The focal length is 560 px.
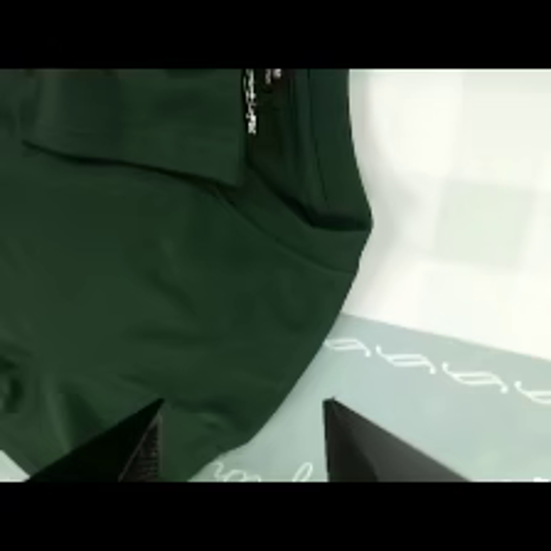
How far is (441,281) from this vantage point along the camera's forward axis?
0.954 ft

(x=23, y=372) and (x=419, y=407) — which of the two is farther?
(x=23, y=372)

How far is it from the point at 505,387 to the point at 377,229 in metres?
0.106

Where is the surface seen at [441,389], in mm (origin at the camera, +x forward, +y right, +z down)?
(311, 111, 46)

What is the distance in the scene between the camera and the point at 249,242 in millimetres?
336

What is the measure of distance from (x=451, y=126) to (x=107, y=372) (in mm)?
295

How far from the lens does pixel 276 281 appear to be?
336mm

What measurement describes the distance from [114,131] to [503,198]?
0.223 metres

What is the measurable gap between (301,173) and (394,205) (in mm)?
52

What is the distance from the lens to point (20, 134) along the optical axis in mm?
379

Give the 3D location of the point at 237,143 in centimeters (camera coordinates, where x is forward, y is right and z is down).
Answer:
(31.4, -0.1, -9.1)

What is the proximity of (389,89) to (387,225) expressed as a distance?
65mm

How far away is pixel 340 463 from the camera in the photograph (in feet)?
0.573

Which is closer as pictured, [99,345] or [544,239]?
[544,239]

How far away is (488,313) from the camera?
28.6 centimetres

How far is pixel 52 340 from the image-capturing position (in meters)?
0.444

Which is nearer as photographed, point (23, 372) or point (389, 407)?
point (389, 407)

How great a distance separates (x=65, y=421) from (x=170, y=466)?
0.107m

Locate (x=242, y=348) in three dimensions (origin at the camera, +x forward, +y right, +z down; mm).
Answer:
(364, 2, 27)

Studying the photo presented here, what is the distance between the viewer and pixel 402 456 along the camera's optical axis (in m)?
0.145

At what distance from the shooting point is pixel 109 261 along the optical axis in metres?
0.388
